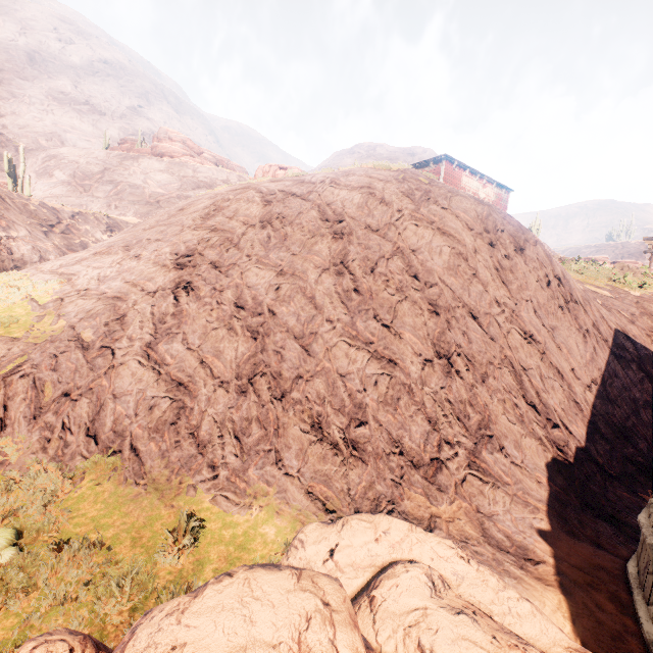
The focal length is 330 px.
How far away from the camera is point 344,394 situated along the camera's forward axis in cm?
652

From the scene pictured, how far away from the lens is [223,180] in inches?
1868

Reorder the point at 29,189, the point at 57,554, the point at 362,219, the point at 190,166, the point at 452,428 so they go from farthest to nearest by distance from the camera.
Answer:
the point at 190,166 → the point at 29,189 → the point at 362,219 → the point at 452,428 → the point at 57,554

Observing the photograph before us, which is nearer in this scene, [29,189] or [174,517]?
[174,517]

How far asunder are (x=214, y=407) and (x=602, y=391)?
901 centimetres

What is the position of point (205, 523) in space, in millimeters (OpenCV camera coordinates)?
(-1707, 2787, 4609)

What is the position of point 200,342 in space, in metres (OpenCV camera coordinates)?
(-2.73, 0.34, 7.08)

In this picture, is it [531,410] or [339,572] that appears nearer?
[339,572]

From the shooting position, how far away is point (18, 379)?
5.88 meters

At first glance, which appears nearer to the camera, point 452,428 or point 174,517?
point 174,517

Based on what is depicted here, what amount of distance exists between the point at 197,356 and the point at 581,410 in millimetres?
8649

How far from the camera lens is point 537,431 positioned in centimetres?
671

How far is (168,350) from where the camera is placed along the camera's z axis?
6863 mm

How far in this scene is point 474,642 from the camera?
173cm

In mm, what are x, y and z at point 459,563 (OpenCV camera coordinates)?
(988, 1760, 2422)

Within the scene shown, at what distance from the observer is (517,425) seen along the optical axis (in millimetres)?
6676

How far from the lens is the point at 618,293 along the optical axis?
11.4m

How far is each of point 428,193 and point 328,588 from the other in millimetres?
10532

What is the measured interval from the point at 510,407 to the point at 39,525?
26.5ft

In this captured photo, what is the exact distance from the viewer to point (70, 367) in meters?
6.28

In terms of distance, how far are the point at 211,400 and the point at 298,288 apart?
3.46m

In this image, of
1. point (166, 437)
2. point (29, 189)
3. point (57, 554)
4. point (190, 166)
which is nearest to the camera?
point (57, 554)

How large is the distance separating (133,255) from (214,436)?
7.00 m
